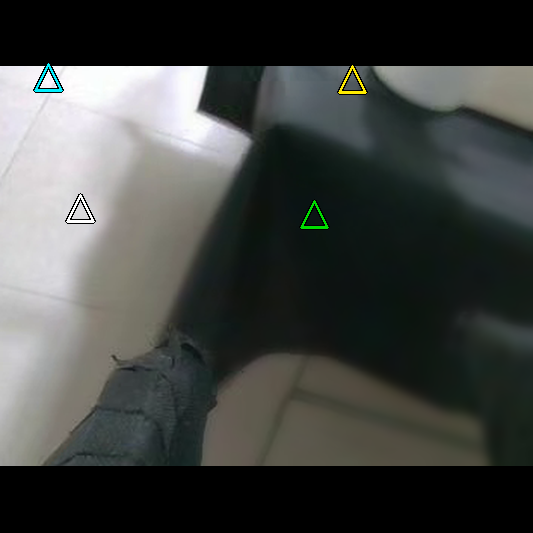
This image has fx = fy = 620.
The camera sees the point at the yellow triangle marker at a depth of 27.8 cm.
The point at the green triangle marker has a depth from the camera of 25.5 cm.
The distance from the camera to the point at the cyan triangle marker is 129.0 cm.
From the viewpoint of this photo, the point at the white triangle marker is 108.7 cm away.
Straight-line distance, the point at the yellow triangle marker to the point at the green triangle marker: 6.9 cm.
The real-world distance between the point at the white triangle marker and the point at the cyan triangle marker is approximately 37.1 cm.
